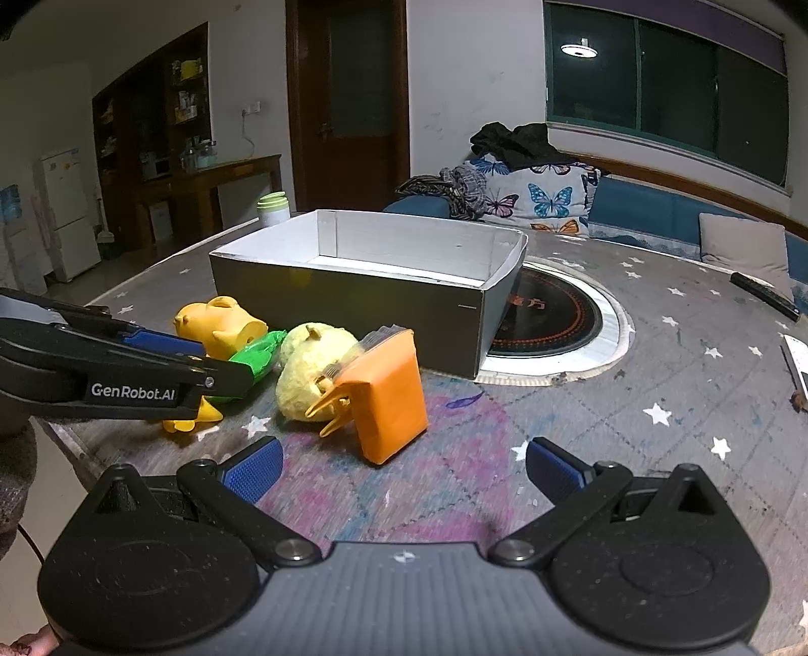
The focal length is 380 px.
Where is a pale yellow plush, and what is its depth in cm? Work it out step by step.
Location: (301, 386)
Edges: (299, 420), (328, 326)
Size in pixels = √((328 − 299)² + (420 − 326)²) = 98 px
Real size ≈ 6.1 cm
Distance from the camera = focal length × real size / size in pixels = 380 × 6.1 / 98 = 23.7 cm
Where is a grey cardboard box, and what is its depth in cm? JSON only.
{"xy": [360, 272], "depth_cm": 26.9}
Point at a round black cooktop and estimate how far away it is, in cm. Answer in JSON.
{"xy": [551, 317], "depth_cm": 36.7}
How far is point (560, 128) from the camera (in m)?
1.984
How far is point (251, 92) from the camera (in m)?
2.082
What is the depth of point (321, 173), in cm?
245.5
